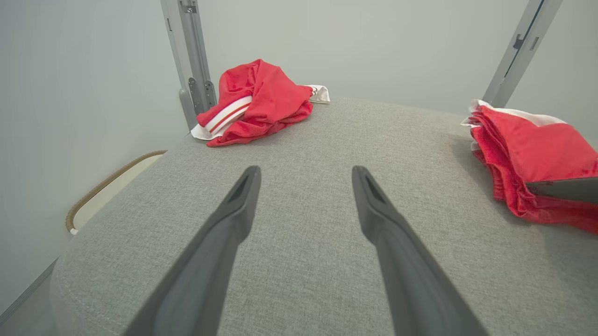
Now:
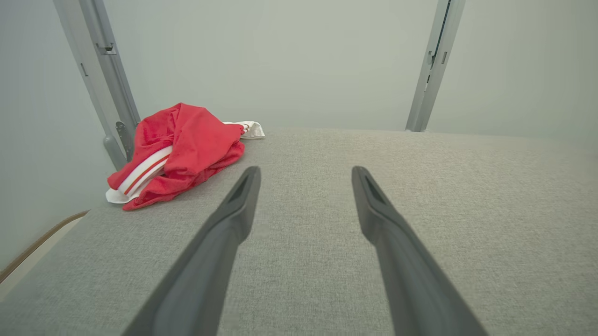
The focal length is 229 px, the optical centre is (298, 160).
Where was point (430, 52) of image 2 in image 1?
[519, 35]
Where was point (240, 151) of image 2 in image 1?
[308, 111]
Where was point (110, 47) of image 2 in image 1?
[192, 6]
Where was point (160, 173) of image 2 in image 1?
[240, 119]
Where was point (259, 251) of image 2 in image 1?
[325, 196]
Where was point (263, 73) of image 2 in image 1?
[330, 42]
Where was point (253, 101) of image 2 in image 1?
[316, 70]
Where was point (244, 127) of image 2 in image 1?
[313, 89]
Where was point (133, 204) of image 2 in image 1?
[216, 142]
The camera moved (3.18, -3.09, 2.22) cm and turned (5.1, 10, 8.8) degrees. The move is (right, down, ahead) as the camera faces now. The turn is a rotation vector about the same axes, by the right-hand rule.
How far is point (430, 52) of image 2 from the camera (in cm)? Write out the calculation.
Match in image 1: (519, 35)
Lens distortion: too large to triangulate
Estimated depth: about 68.4 cm
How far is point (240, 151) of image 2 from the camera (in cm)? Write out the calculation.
Match in image 1: (308, 111)
Lens distortion: small
With the camera's turn undone = (308, 111) rotated by (-5.1, -10, -8.8) degrees = (262, 134)
Parallax in x = 262 - 240 = 22 px
Pixels from centre = 262 - 298 = -36 px
Depth = (focal length * move right - pixels from centre * move ahead) / parallax = (229 * 3.18 - (-36) * 2.22) / 22 = (728.22 - (-79.92)) / 22 = 808.14 / 22 = 36.7 cm
